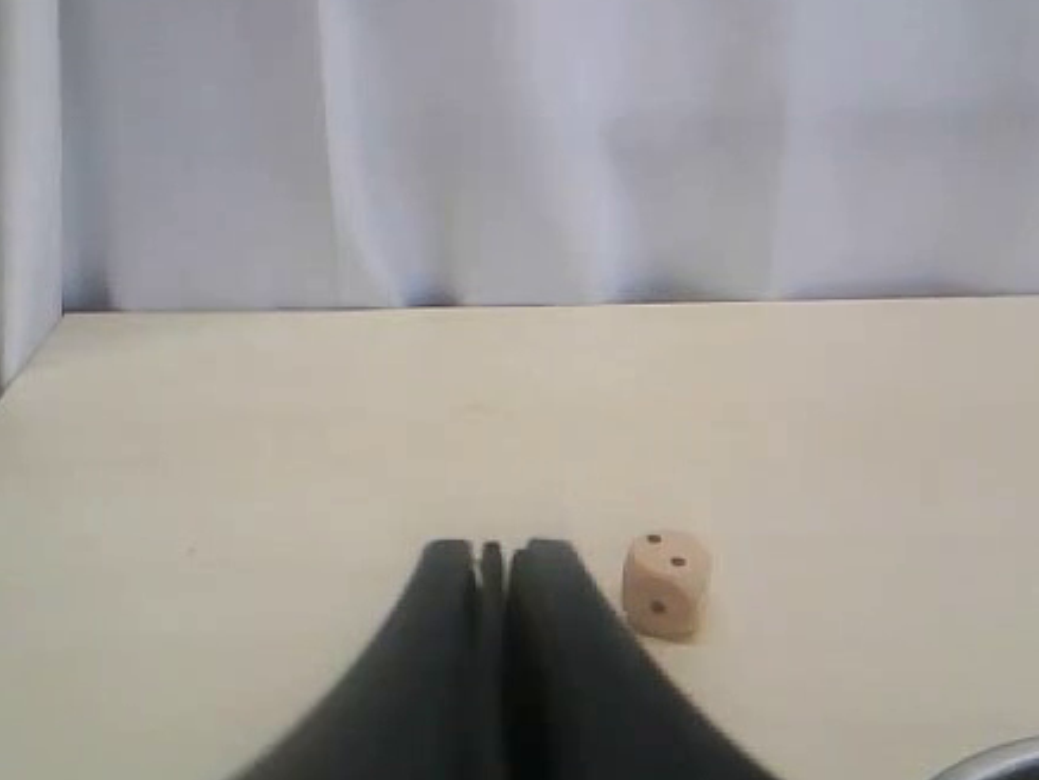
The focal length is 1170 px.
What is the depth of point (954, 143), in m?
0.656
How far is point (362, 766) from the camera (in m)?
0.072
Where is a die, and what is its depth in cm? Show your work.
Location: (666, 574)
Edge pixels: (653, 636), (674, 531)
Apparent span = √((674 - 653)² + (636 - 531)²) = 107 px
Real span ≈ 3.9 cm
Distance = focal length · real span / apparent span = 1170 · 3.9 / 107 = 42.6 cm
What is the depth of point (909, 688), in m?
0.412
